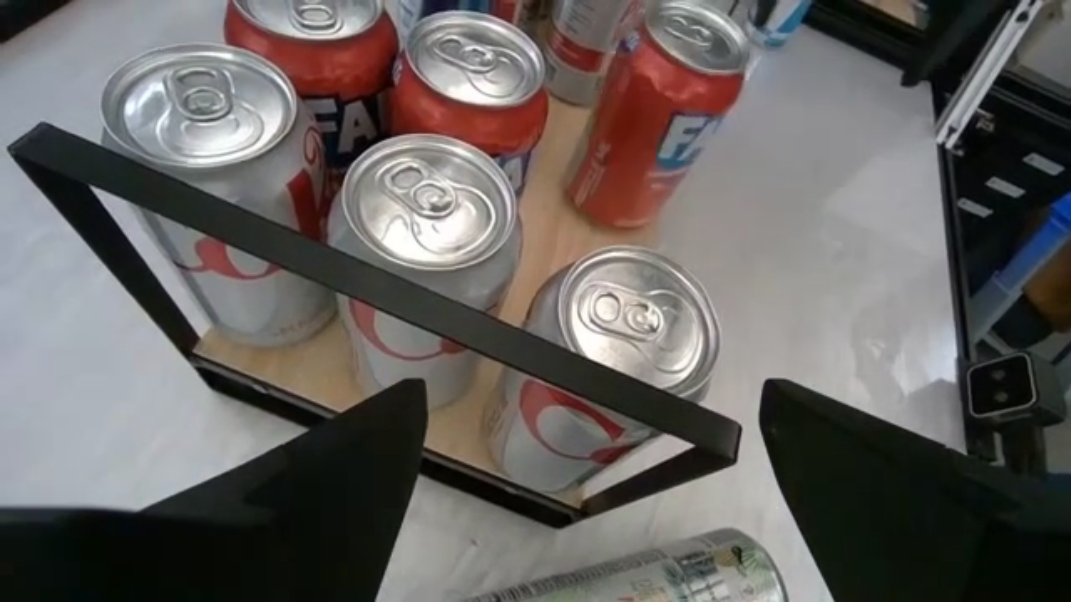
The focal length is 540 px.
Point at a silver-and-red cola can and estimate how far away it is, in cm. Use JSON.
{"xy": [623, 308], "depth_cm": 17.0}
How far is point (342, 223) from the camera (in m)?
0.16
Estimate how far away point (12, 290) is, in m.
0.28
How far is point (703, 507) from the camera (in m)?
0.32
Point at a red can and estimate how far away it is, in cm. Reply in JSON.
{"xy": [675, 77], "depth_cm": 24.1}
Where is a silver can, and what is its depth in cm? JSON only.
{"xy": [206, 116], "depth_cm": 16.5}
